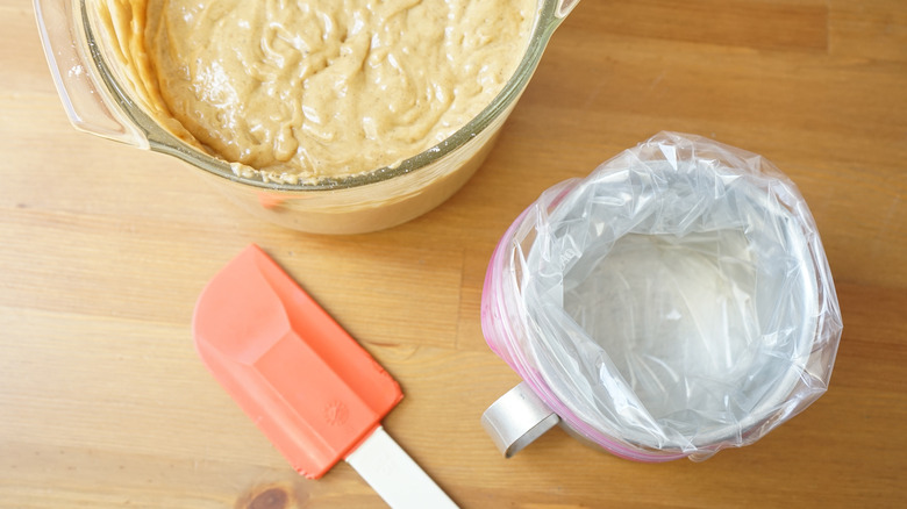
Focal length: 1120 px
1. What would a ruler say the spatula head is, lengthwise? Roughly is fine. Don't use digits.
Ninety millimetres.
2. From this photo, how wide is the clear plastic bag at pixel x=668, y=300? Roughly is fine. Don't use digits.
One hundred twenty-five millimetres.
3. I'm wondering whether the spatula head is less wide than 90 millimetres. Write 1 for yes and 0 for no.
1
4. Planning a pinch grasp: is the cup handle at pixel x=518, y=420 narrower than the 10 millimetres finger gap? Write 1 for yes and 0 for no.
0
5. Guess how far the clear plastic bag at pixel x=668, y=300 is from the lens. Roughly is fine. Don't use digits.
Four hundred fifty-five millimetres.
